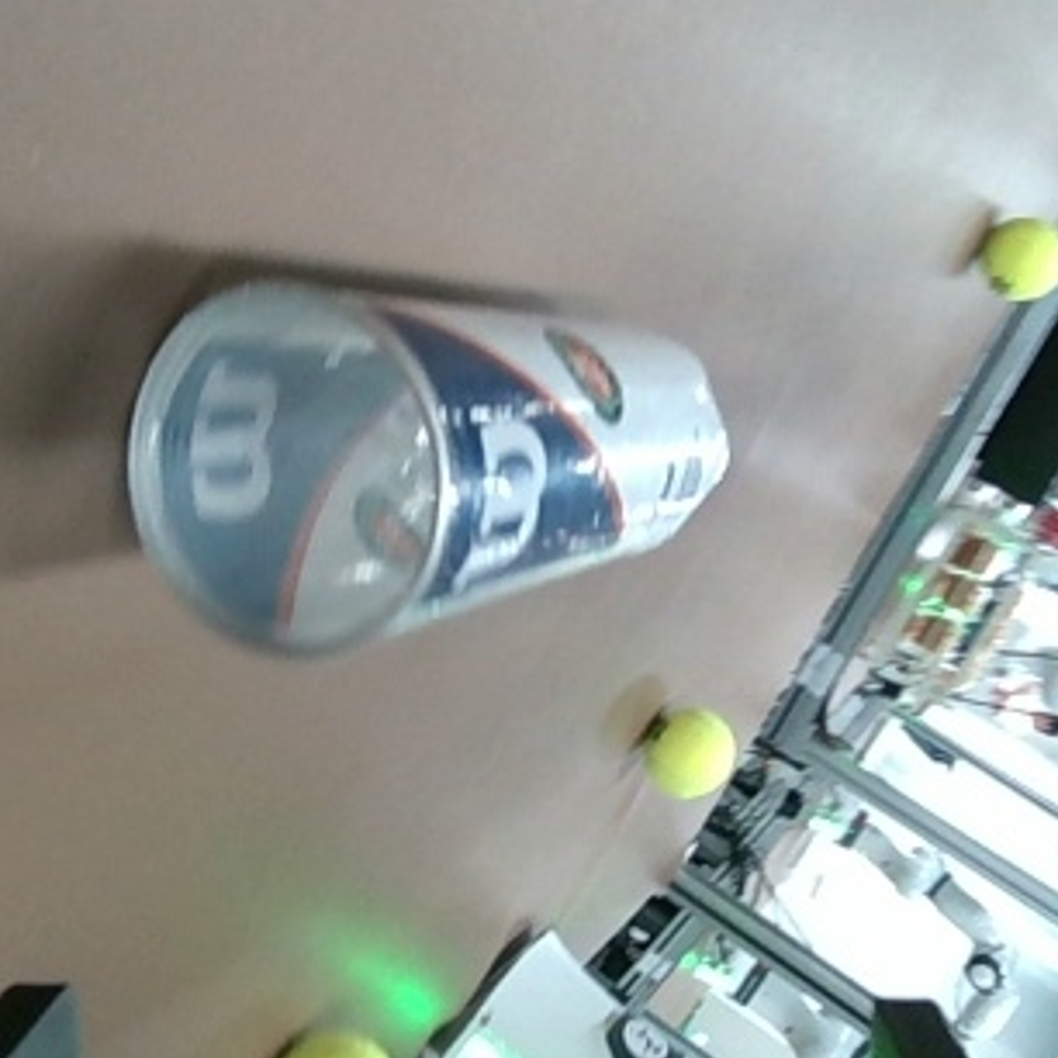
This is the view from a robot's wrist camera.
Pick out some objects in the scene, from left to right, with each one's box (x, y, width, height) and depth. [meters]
tennis ball canister: [128, 284, 602, 369]; 0.272 m
yellow tennis ball: [643, 709, 97, 93]; 0.999 m

